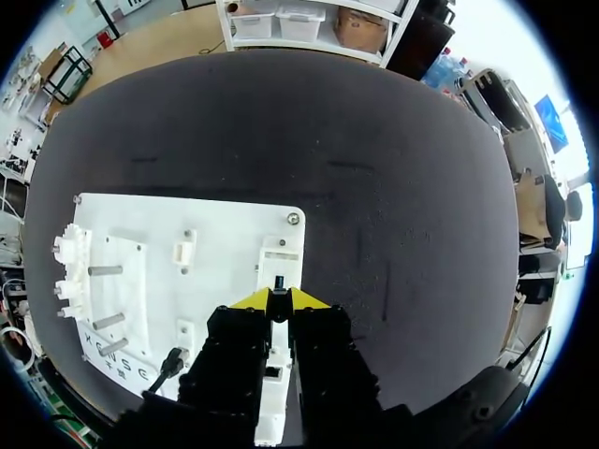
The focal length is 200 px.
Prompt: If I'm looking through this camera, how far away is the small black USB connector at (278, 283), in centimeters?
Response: Approx. 12.5 centimeters.

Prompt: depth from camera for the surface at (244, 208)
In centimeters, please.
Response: Approx. 15.5 centimeters.

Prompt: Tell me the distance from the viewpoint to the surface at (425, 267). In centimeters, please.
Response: Approx. 16.2 centimeters.

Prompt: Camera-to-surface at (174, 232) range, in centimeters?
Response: Approx. 14.9 centimeters.

